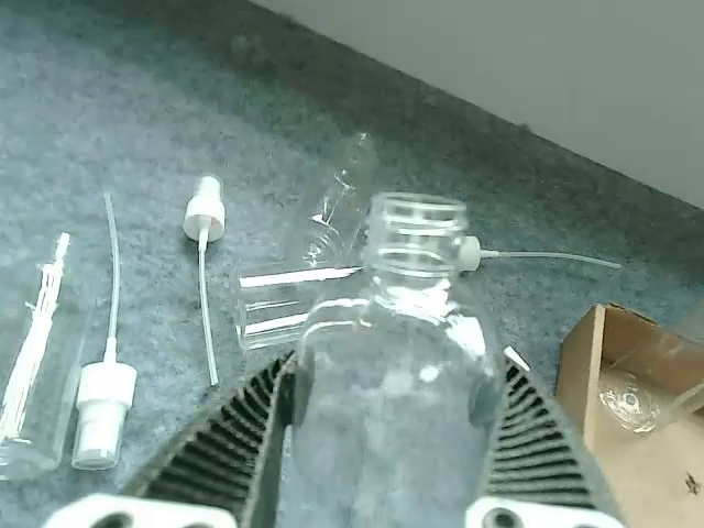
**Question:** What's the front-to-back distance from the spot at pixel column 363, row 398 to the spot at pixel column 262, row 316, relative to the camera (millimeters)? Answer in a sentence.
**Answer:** Measured from the camera, the spot at pixel column 262, row 316 sits behind the spot at pixel column 363, row 398 by 172mm.

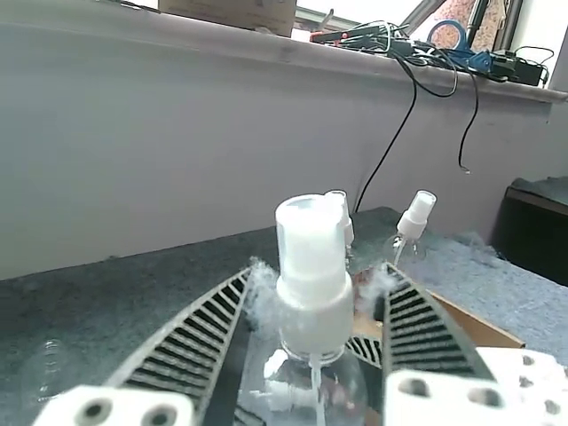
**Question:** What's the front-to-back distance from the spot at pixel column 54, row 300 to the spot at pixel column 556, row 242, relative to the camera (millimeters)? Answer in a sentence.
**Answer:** Measured from the camera, the spot at pixel column 556, row 242 sits behind the spot at pixel column 54, row 300 by 779mm.

